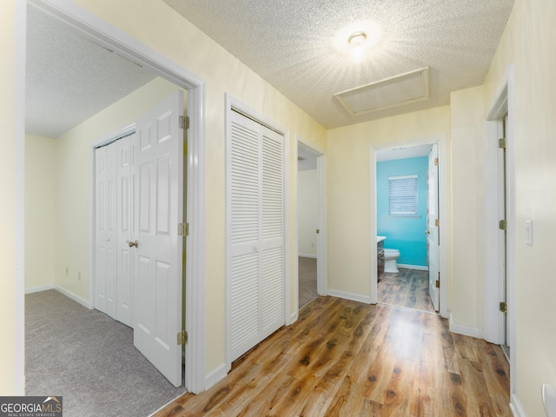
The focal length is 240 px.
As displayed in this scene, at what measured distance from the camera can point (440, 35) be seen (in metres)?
1.72

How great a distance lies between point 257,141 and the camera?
2264 millimetres

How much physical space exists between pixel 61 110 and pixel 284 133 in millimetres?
2780

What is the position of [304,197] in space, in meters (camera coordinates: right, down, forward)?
(0.77, -0.32, 7.02)

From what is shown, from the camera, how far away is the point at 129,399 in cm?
157

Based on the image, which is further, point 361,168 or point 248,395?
point 361,168

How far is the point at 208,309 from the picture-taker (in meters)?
1.73

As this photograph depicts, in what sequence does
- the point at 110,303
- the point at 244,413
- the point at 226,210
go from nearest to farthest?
the point at 244,413 < the point at 226,210 < the point at 110,303

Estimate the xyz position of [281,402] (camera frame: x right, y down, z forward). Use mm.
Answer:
(25, 1235, 1537)

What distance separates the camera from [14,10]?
93 centimetres

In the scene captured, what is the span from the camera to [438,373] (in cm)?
182

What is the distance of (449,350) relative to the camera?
213 cm

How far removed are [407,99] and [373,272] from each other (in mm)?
2150

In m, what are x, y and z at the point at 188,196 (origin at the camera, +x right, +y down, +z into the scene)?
(-0.62, -0.08, 1.68)

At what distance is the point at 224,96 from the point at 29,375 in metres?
2.56

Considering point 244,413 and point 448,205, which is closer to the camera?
point 244,413

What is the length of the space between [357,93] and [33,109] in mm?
3861

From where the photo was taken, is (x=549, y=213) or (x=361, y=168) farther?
(x=361, y=168)

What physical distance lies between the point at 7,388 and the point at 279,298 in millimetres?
1952

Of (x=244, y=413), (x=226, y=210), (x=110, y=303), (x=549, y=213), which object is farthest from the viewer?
(x=110, y=303)

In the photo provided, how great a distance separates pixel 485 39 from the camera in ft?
5.80

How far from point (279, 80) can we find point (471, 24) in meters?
1.47

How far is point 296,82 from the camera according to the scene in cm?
237
